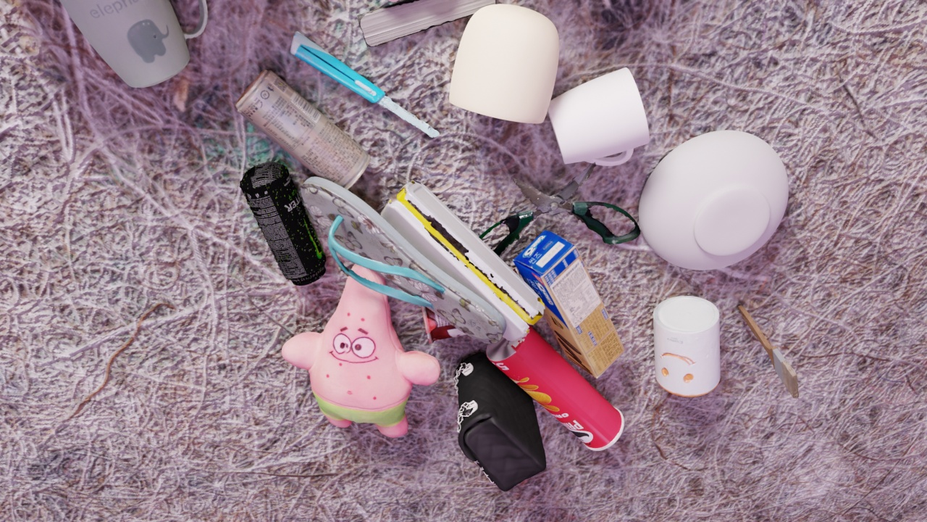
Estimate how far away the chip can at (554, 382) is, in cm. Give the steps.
Edge pixels: (505, 339), (617, 440)
Real size parallel to the image plane ≈ 20.0 cm
Size in pixels = √((617 - 505)² + (440 - 339)²) = 151 px
Focal length ≈ 660 px
Distance = focal length × real size / size in pixels = 660 × 20.0 / 151 = 87.4 cm
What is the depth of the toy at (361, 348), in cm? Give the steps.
Edge pixels: (298, 333), (404, 435)
Real size parallel to the image plane ≈ 17.8 cm
Size in pixels = √((404 - 298)² + (435 - 333)²) = 147 px
Distance = focal length × real size / size in pixels = 660 × 17.8 / 147 = 79.9 cm
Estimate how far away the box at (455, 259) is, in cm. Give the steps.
Edge pixels: (398, 193), (530, 325)
Real size parallel to the image plane ≈ 20.6 cm
Size in pixels = √((530 - 398)² + (325 - 193)²) = 187 px
Distance = focal length × real size / size in pixels = 660 × 20.6 / 187 = 72.7 cm
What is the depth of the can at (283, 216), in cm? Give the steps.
Edge pixels: (257, 164), (313, 282)
Real size parallel to the image plane ≈ 14.2 cm
Size in pixels = √((313 - 257)² + (282 - 164)²) = 131 px
Distance = focal length × real size / size in pixels = 660 × 14.2 / 131 = 71.5 cm
